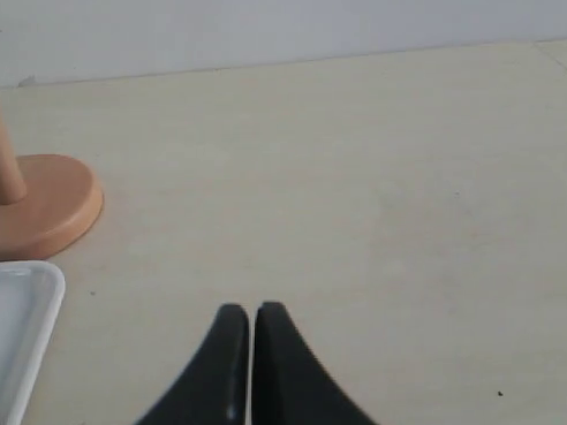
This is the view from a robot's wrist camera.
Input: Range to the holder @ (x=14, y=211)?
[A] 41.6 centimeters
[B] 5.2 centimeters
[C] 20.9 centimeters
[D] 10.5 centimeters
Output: [A]
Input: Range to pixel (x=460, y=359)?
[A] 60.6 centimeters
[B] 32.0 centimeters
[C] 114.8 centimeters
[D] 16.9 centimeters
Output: [B]
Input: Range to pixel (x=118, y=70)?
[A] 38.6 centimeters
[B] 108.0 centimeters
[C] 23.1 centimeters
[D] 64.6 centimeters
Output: [D]
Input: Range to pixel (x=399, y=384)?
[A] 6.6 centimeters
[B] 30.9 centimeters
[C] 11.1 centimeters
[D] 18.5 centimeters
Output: [B]
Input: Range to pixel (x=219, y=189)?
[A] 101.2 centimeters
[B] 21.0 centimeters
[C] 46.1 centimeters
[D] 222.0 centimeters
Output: [C]
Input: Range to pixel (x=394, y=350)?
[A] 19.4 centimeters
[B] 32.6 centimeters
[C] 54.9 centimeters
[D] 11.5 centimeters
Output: [B]
